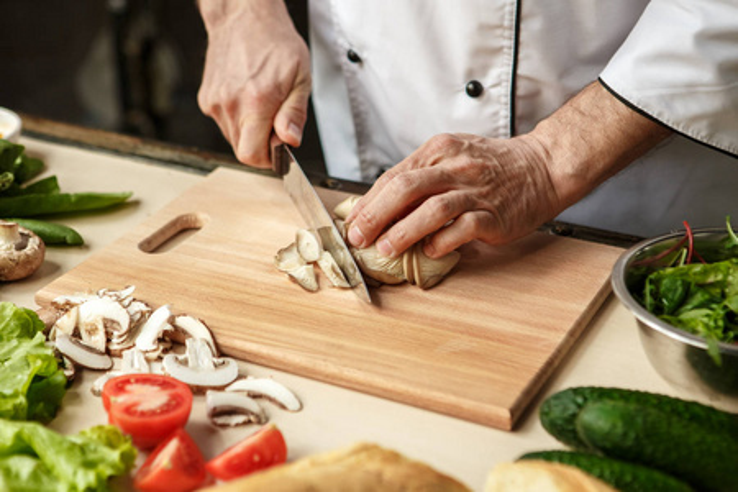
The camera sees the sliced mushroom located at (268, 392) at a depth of 99 cm.
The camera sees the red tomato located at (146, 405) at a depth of 94 cm.
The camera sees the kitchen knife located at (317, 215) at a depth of 116 cm.
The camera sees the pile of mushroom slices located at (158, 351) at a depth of 103 cm.
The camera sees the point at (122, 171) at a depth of 133 cm.
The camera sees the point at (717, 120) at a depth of 109 cm.
